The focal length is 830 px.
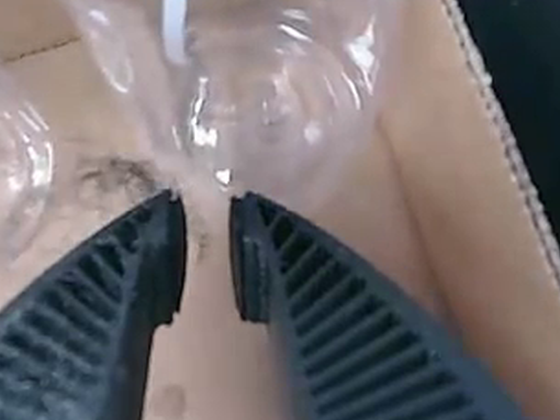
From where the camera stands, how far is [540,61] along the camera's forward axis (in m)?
0.152

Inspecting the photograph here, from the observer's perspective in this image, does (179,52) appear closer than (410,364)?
No

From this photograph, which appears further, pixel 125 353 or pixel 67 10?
pixel 67 10

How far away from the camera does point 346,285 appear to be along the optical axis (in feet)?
0.356

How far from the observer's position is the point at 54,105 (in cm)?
15.3

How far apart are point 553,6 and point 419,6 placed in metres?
0.054

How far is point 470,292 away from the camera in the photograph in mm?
127

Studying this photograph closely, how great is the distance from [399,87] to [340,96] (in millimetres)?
17

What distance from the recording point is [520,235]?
0.333 feet

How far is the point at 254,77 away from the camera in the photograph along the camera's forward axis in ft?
0.495

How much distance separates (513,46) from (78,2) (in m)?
0.081

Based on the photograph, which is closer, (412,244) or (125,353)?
(125,353)

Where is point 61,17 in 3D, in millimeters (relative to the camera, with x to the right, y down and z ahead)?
(-40, -35, 149)

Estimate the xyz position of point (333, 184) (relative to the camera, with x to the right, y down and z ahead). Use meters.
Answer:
(0.009, -0.005, 0.147)

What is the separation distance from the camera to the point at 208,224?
147mm

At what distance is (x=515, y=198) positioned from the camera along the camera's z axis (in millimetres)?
100

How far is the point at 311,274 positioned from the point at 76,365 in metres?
0.033

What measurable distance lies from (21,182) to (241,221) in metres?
0.049

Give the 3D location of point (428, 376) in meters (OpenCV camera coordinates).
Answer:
(0.016, 0.018, 0.094)

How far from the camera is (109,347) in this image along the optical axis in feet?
0.327
